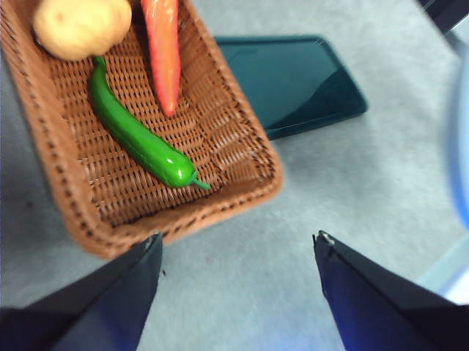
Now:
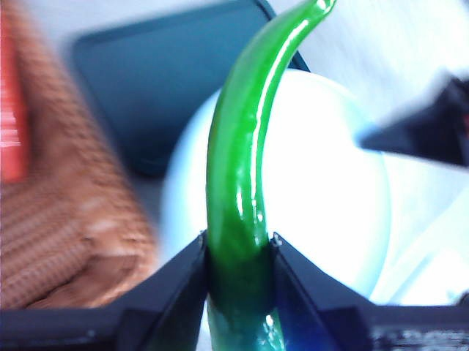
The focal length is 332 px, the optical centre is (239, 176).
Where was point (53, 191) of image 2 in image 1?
[197, 133]
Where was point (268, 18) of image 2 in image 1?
[336, 58]
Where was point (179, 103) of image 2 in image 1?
[278, 98]
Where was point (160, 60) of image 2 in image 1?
[265, 67]
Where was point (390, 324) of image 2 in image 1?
on the gripper
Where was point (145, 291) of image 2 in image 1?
on the gripper
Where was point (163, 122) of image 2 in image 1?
[267, 108]
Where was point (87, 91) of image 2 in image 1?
hidden
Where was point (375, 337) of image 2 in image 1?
on the gripper
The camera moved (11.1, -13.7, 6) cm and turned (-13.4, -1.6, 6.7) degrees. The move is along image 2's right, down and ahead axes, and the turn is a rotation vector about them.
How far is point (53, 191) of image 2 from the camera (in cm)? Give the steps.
Same point in image 1: (197, 133)
Lens distortion: small
Corrected for the turn = (197, 133) rotated by (13.4, 1.6, -6.7) degrees = (195, 56)
Disparity in x = 195 - 53 = 142 px
Pixels from centre = 195 - 239 = -44 px
Depth = (focal length · move right - pixels from centre · move ahead) / disparity = (332 · 11.1 - (-44) · 6) / 142 = (3685.2 - (-264)) / 142 = 3949.2 / 142 = 27.8 cm
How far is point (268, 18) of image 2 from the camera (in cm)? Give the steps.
Same point in image 1: (336, 58)
Lens distortion: small
Corrected for the turn = (336, 58) rotated by (13.4, 1.6, -6.7) degrees = (338, -54)
Disparity in y = -54 - 18 = -72 px
Pixels from centre = -54 - 176 = -230 px
Depth = (focal length · move down - pixels from centre · move ahead) / disparity = (332 · (-13.7) - (-230) · 6) / (-72) = (-4548.4 - (-1380)) / (-72) = -3168.4 / (-72) = 44.0 cm
